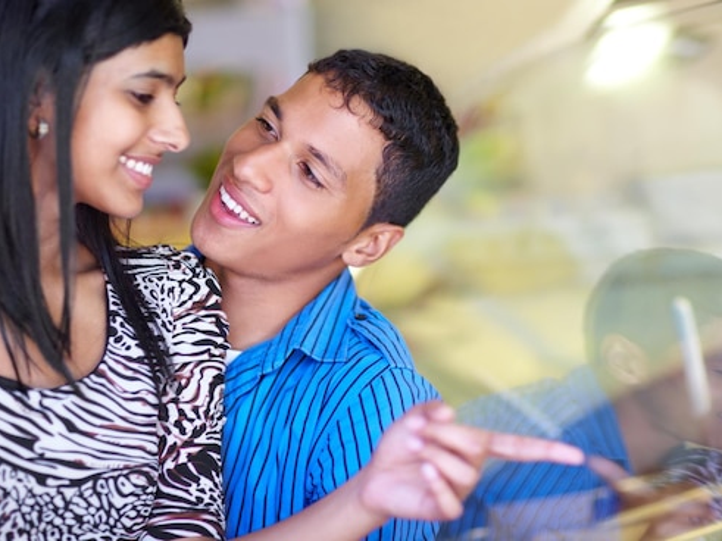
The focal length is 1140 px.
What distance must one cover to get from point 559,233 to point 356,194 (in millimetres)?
820

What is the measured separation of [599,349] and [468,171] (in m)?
0.88

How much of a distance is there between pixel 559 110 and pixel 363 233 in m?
0.84

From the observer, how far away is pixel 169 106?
1.16 meters

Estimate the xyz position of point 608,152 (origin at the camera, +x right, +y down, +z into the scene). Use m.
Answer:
(0.46, -0.22, 2.11)

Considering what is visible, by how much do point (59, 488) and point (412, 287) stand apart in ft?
4.11

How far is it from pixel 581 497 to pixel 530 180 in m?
1.17

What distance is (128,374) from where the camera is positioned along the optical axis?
121cm

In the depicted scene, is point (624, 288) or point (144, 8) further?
point (624, 288)

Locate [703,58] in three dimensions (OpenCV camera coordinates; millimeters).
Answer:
(514, -319, 1715)

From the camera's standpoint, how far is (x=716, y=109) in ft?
5.51

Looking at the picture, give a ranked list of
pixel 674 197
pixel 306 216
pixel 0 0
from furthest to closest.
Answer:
pixel 674 197, pixel 306 216, pixel 0 0

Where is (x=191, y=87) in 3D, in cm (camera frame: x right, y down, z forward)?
(-63, -68, 424)

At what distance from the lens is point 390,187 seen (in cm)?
158

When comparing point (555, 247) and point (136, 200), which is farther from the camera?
point (555, 247)

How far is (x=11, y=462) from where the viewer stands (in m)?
1.12

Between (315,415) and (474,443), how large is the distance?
1.30 ft

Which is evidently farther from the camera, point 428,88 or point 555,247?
point 555,247

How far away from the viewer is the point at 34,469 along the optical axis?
1125 millimetres

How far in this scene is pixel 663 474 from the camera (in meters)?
1.46

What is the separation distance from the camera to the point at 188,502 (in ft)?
4.02

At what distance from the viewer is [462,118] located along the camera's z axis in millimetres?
2342

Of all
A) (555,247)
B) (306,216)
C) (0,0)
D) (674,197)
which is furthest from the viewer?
(555,247)
